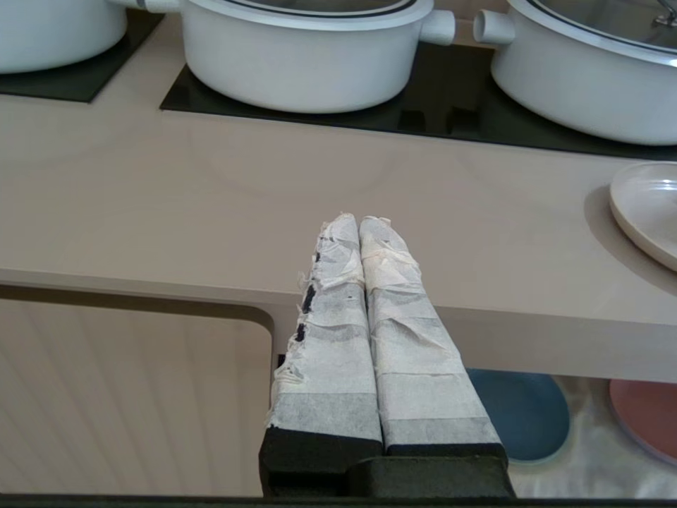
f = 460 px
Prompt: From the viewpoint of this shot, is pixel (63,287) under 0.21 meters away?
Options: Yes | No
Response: No

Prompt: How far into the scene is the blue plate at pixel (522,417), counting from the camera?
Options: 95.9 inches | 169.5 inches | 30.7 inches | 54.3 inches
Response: 30.7 inches

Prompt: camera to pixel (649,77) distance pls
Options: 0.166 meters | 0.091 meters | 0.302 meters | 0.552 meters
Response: 0.552 meters

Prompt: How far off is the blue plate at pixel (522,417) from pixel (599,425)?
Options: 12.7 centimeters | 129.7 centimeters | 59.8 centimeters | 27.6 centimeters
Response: 12.7 centimeters

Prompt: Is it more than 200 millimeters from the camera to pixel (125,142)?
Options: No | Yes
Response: Yes

